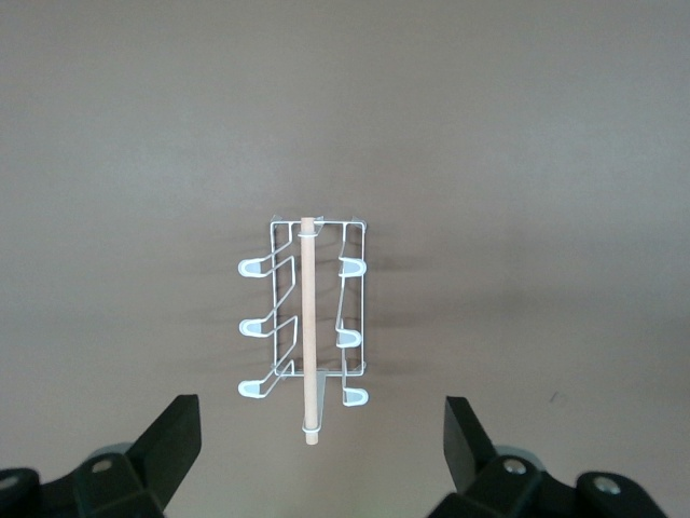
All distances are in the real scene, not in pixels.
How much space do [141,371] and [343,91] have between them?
51.2cm

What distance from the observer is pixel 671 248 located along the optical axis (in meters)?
0.610

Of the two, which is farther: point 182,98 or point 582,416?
point 582,416

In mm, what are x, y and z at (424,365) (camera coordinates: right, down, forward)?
(116, 155, 637)

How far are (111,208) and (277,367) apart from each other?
1.093ft

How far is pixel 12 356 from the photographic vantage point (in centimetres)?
63.0

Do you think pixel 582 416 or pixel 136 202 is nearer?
pixel 136 202

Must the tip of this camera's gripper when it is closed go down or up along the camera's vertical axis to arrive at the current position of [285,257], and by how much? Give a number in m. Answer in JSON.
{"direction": "up", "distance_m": 0.071}

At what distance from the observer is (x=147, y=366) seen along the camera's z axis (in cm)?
63.5

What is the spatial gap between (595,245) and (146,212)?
2.152 feet

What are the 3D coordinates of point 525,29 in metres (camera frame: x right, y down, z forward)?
(0.241, -0.318, 0.563)

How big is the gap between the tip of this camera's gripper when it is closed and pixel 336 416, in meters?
0.515

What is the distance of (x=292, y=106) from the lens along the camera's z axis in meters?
0.578

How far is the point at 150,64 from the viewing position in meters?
0.569

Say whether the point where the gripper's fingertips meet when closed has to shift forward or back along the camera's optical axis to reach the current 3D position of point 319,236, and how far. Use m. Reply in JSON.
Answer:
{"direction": "forward", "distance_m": 0.440}

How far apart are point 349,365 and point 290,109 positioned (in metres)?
0.381

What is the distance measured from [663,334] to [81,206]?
0.886 metres

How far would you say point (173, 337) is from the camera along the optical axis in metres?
0.628

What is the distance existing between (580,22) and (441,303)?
0.430 metres

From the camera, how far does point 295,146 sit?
58.6 centimetres

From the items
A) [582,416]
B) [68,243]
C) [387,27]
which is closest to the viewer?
[387,27]

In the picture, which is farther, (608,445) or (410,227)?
(608,445)

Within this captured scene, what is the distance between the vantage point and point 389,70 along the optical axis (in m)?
0.571

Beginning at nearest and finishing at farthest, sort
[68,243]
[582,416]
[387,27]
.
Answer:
[387,27], [68,243], [582,416]

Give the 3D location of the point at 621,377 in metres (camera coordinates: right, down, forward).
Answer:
(0.423, 0.176, 0.641)

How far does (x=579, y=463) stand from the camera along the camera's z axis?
663 mm

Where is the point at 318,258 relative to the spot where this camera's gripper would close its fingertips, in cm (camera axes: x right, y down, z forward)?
(-3.3, -7.0, 44.5)
